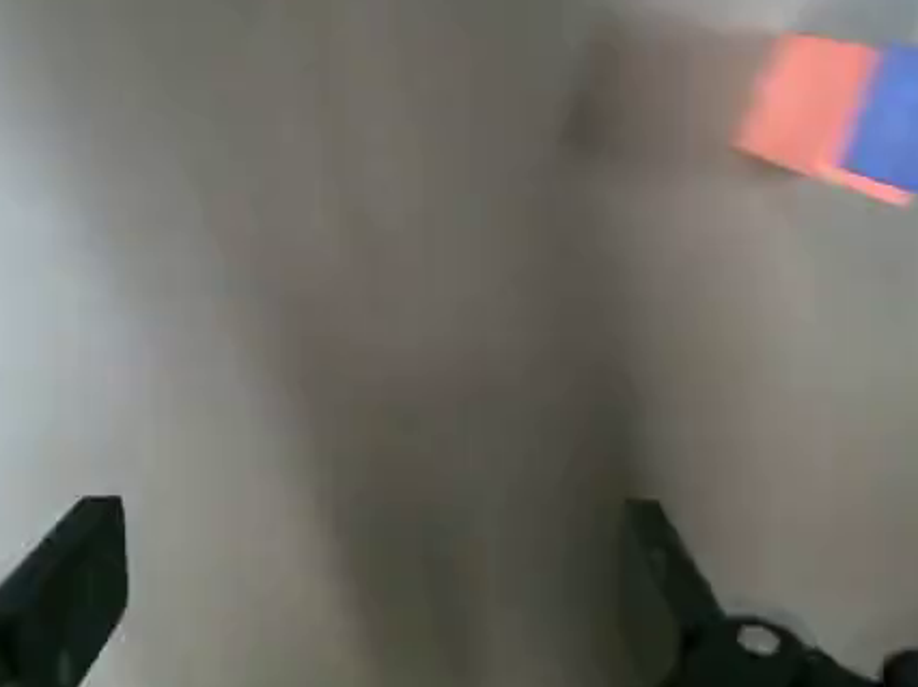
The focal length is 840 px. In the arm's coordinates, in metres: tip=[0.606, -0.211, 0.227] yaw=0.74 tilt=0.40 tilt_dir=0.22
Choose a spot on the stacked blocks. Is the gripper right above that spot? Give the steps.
Stacked blocks: pixel (916, 121)
Where the gripper would land: (224, 200)
Error right in the image ≈ 0.277 m
Error up in the image ≈ 0.032 m
Image right, in the arm's axes = (cos(yaw), sin(yaw)) = (cos(0.74), sin(0.74)) = (0.738, 0.674)
Image up, in the arm's axes = (-sin(yaw), cos(yaw)) = (-0.674, 0.738)
Move = error right × image right + error up × image up = 0.277 × (0.738, 0.674) + 0.032 × (-0.674, 0.738) = (0.183, 0.210) m
Target = tip + move = (0.606, -0.211) + (0.183, 0.210) = (0.789, -0.001) m
Length of the move = √(0.183² + 0.210²) = 0.279 m
Lined up (within 0.02 m)? 0.279 ≥ 0.02, so no
